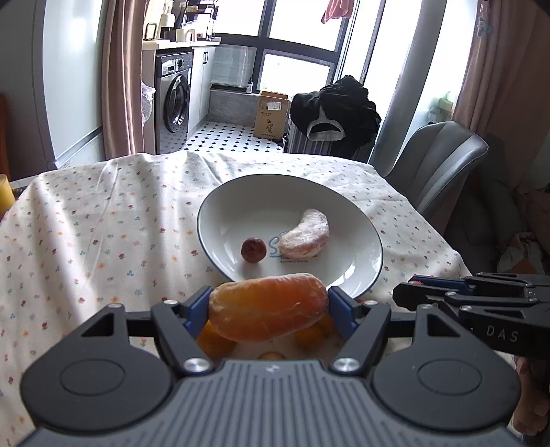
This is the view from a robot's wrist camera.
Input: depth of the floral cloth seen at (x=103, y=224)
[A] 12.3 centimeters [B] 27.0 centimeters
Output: [B] 27.0 centimeters
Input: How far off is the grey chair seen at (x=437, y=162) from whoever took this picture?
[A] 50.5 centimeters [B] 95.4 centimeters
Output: [B] 95.4 centimeters
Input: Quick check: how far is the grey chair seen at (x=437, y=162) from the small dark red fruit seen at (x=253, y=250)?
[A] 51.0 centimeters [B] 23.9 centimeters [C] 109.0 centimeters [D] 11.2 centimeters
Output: [C] 109.0 centimeters
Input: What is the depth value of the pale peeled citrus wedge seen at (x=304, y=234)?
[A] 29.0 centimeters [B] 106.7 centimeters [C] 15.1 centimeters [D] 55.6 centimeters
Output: [A] 29.0 centimeters
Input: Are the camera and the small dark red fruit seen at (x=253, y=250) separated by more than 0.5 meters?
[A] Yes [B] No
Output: [B] No
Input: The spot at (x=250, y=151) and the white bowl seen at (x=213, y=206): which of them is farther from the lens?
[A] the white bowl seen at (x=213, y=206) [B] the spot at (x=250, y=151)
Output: [B] the spot at (x=250, y=151)
